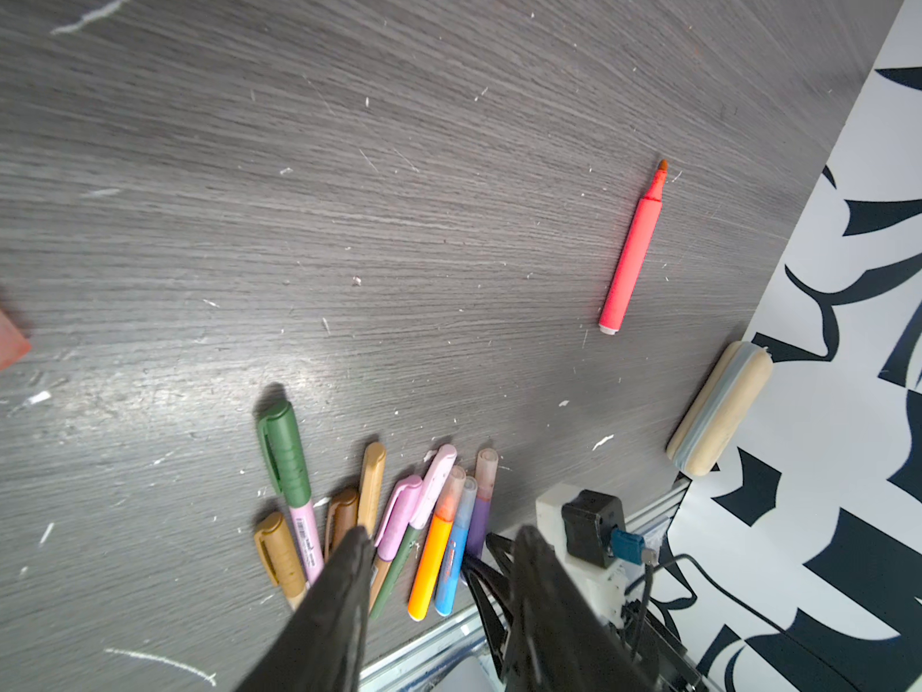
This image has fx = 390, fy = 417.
Is the red pen at x=650, y=205 less than 60cm away from the gripper tips or not?
yes
